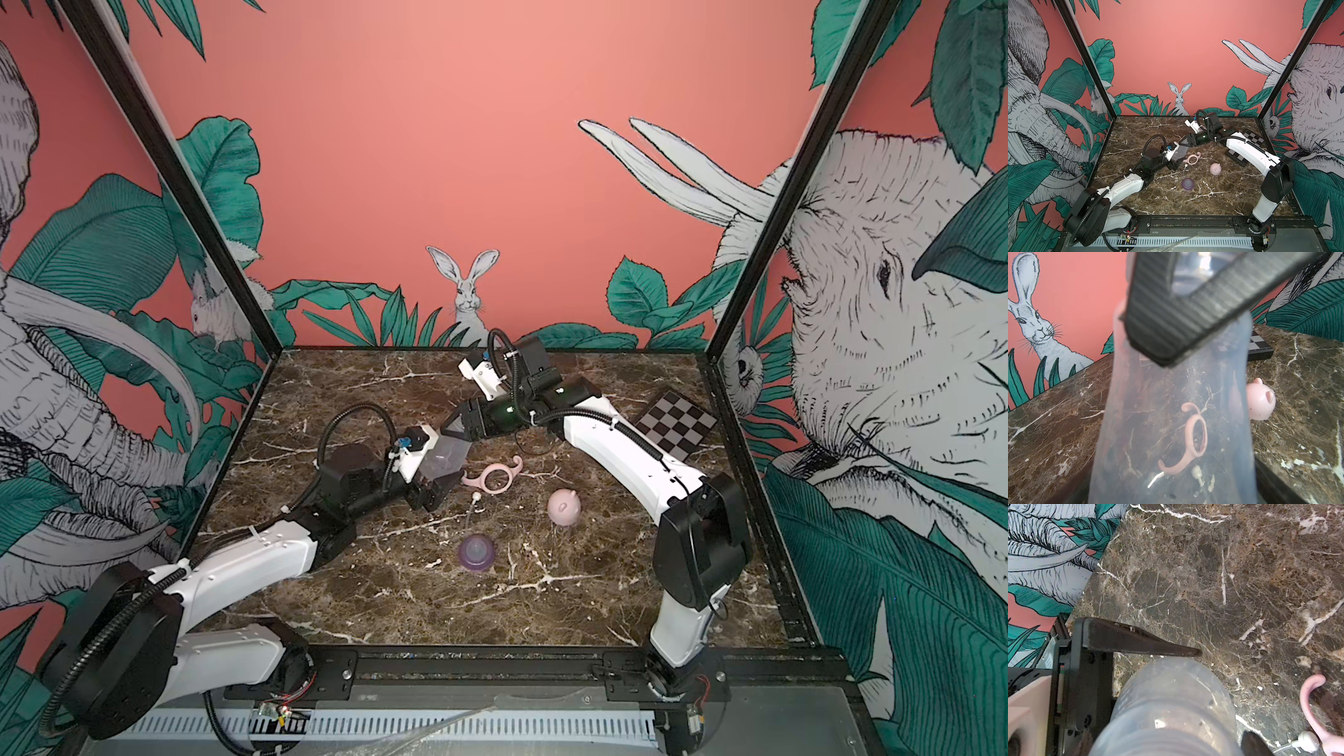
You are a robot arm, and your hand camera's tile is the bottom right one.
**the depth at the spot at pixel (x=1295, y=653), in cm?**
About 28.7 cm.

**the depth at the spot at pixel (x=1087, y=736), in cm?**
About 9.8 cm.

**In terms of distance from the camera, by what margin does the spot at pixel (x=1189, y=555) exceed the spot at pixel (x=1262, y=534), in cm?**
About 7.6 cm.

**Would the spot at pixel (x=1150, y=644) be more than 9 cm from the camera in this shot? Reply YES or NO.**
YES.

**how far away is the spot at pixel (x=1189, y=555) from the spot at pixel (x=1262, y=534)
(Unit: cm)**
About 12.6 cm.

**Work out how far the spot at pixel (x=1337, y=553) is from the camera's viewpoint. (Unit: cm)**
About 27.4 cm.

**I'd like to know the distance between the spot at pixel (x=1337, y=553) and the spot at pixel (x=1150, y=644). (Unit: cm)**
About 24.8 cm.

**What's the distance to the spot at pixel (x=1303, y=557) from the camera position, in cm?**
About 29.5 cm.

